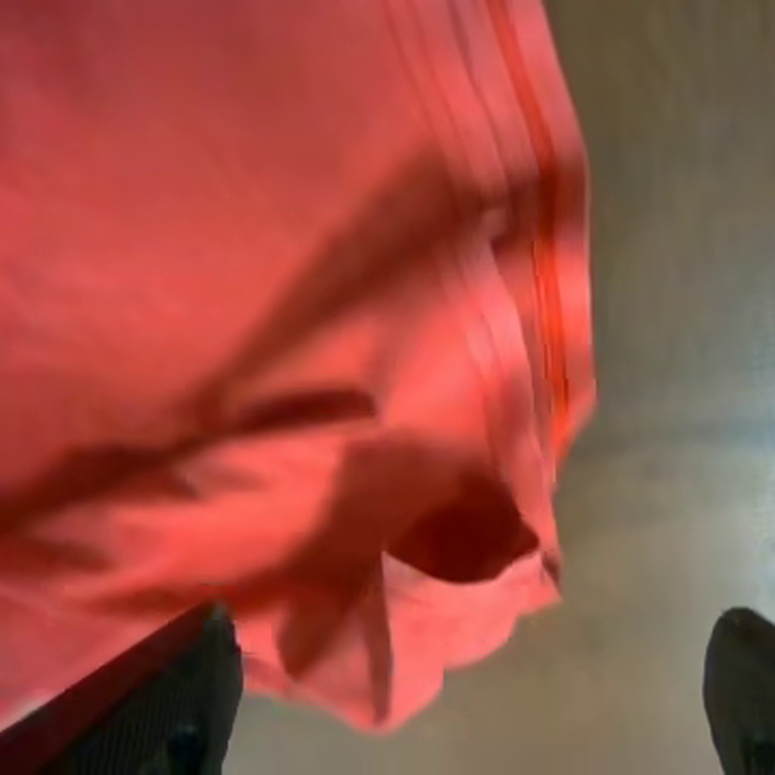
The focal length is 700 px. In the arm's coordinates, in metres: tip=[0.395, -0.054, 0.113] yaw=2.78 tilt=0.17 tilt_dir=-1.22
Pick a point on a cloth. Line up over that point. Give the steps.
Cloth: pixel (192, 367)
Spot straight below the gripper: (517, 386)
Gap right in the picture ≈ -0.103 m
Gap up in the picture ≈ 0.001 m
Picture right, in the arm's axes = (cos(yaw), sin(yaw)) = (cos(2.78), sin(2.78)) = (-0.935, 0.354)
Picture up, in the arm's axes = (-sin(yaw), cos(yaw)) = (-0.354, -0.935)
Move = gap right · picture right + gap up · picture up = -0.103 · (-0.935, 0.354) + 0.001 · (-0.354, -0.935) = (0.096, -0.037) m
Target = tip + move = (0.395, -0.054) + (0.096, -0.037) = (0.491, -0.091) m
Length of the move = √(0.096² + (-0.037)²) = 0.103 m
Lined up to begin with (within 0.02 m)? 0.103 ≥ 0.02, so no
